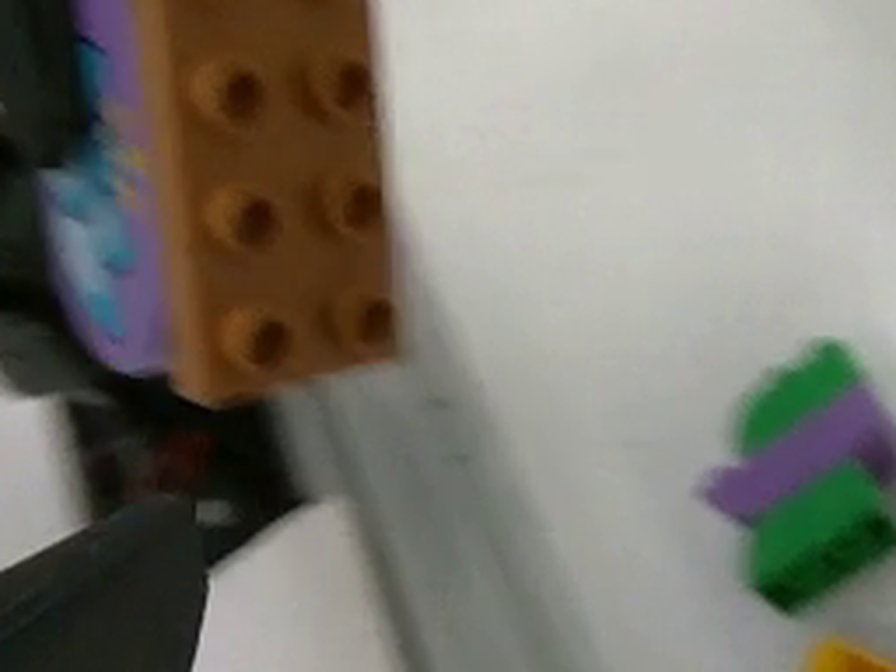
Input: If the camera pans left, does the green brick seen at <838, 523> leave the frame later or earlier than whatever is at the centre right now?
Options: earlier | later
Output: earlier
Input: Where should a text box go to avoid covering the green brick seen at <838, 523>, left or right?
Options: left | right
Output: left
